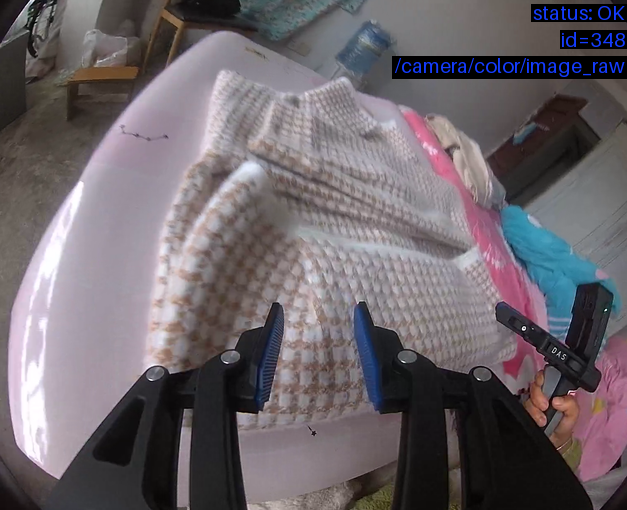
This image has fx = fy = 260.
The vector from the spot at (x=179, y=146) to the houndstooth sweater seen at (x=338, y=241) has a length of 176 millimetres.
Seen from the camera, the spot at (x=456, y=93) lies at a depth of 1702 millimetres.
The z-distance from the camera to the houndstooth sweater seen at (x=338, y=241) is 222 millimetres.
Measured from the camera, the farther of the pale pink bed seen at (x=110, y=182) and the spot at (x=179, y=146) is the spot at (x=179, y=146).
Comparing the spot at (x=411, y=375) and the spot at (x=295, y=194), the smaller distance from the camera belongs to the spot at (x=411, y=375).
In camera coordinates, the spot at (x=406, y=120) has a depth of 682 millimetres.
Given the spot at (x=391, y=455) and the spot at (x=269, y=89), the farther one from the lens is the spot at (x=269, y=89).
